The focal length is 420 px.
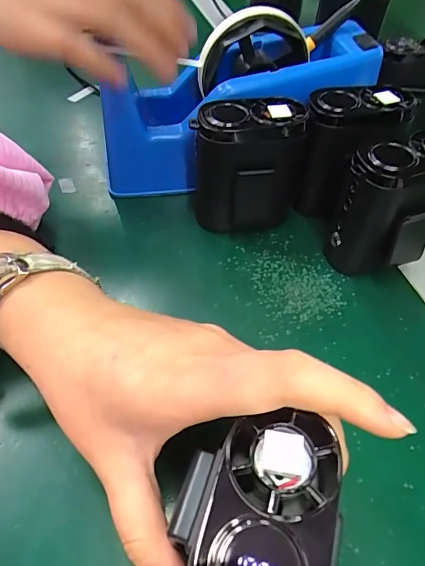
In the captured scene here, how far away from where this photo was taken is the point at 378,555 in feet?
0.601

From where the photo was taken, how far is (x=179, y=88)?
0.321 m

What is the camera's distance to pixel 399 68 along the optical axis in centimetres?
33.7

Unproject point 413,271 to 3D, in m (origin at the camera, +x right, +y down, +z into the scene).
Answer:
(0.136, -0.008, 0.284)

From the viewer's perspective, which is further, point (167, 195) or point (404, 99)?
point (167, 195)

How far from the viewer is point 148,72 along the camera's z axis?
29.7cm

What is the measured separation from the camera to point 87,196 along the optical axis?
0.323 m

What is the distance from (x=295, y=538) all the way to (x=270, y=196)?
20.7cm

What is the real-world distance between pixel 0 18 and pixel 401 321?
29.7 centimetres

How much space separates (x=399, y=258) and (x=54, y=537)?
0.237 metres

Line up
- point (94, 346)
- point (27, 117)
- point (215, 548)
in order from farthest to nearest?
point (27, 117) > point (94, 346) > point (215, 548)

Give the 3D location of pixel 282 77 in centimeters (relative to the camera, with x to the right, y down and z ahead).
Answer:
(4.7, -13.8, 28.2)

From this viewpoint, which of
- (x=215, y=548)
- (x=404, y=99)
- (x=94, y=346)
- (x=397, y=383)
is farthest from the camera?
(x=404, y=99)

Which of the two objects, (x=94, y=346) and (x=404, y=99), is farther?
(x=404, y=99)

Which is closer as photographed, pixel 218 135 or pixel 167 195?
pixel 218 135

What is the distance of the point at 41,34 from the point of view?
0.240 metres

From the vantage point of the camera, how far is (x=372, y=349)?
246mm

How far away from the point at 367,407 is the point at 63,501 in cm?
15.1

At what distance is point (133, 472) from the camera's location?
5.91 inches

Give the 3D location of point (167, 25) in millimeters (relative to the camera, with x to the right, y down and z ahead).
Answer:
(-27, -155, 253)

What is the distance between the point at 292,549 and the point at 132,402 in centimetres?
6.5

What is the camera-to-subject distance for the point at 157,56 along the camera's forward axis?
27.9 cm

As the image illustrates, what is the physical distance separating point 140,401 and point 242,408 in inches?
1.36
